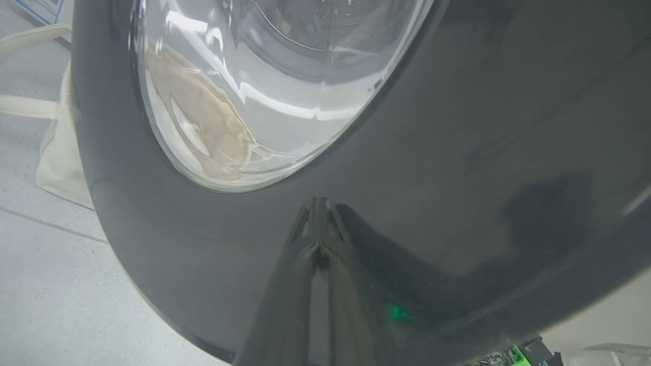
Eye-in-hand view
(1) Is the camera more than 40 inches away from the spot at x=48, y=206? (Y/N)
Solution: N
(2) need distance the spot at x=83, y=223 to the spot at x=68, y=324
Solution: About 6.8 inches
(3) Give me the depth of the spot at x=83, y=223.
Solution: About 17.6 inches
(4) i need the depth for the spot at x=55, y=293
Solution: About 15.5 inches
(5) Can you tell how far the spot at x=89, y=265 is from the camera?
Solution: About 17.5 inches
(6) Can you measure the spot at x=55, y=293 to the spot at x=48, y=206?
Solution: About 5.8 inches
